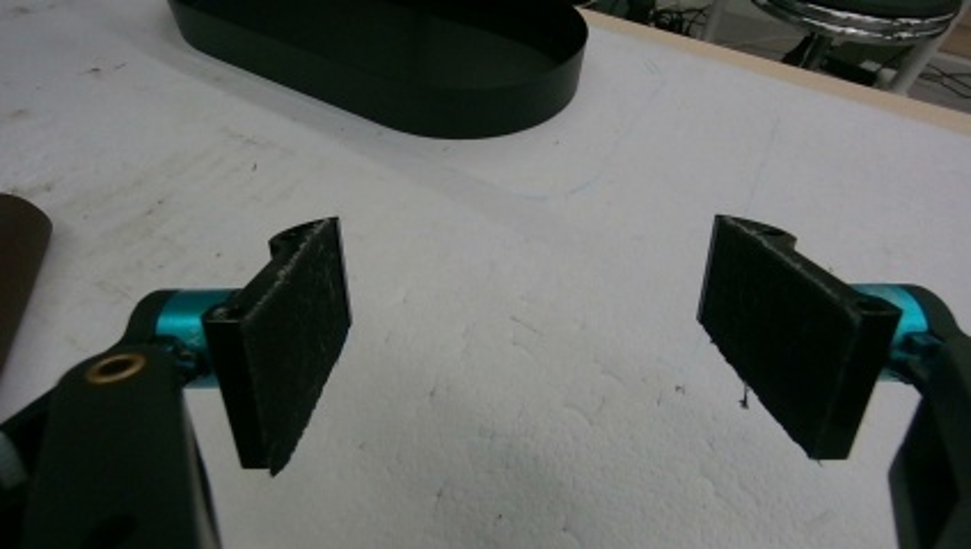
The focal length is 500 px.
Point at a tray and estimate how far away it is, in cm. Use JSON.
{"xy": [459, 92], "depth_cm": 24.6}
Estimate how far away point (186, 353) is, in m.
0.077
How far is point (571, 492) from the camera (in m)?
0.148
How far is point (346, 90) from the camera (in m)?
0.269
